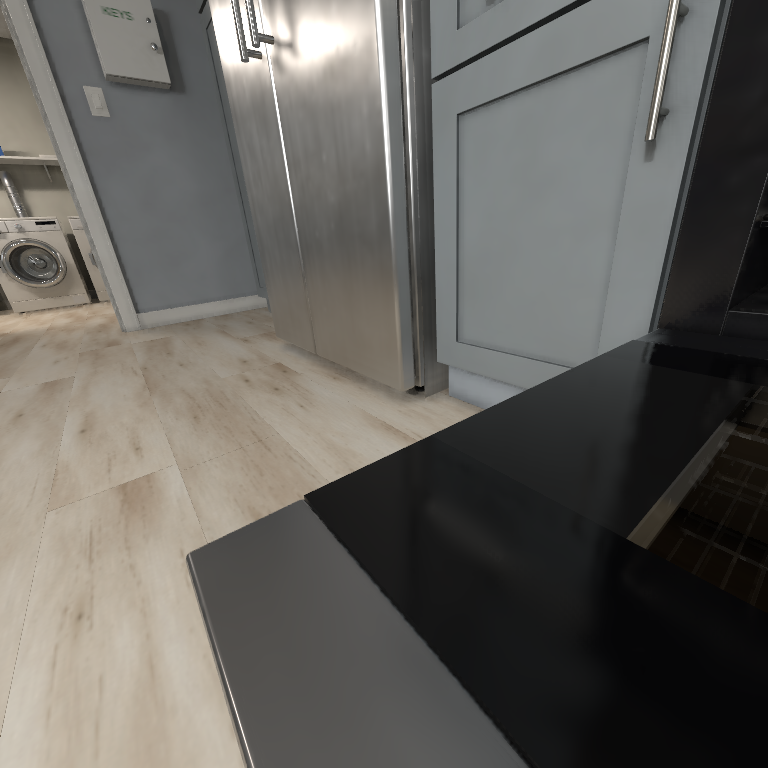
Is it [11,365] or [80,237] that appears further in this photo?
[80,237]

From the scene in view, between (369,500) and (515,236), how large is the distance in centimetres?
63.4

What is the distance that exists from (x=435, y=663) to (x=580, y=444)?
0.171 metres

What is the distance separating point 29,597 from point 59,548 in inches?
3.64

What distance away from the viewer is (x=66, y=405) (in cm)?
115.3

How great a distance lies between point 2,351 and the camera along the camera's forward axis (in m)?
1.971

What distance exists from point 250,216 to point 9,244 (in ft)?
9.648

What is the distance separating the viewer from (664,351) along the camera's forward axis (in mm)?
404

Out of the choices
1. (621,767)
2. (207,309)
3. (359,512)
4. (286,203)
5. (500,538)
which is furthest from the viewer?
(207,309)

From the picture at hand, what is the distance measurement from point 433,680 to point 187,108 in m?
2.894

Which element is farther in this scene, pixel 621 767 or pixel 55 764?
pixel 55 764

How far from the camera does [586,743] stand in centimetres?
9.7

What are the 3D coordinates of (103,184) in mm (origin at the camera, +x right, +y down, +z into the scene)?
(-1566, -1114, 1966)

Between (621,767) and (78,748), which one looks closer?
(621,767)

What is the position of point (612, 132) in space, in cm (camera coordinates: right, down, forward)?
(32.6, -35.9, 50.3)

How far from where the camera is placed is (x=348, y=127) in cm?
80.1

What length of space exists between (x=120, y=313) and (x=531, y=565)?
2655 millimetres

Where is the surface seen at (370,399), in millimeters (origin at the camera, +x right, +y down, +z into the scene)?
(-39, 45, 1015)

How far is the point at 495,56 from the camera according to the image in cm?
59.0

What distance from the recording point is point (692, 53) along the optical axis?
415 mm

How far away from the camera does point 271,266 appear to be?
140.5 cm

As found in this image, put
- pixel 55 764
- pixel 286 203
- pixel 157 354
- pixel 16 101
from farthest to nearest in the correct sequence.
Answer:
pixel 16 101
pixel 157 354
pixel 286 203
pixel 55 764

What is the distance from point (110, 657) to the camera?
1.357ft
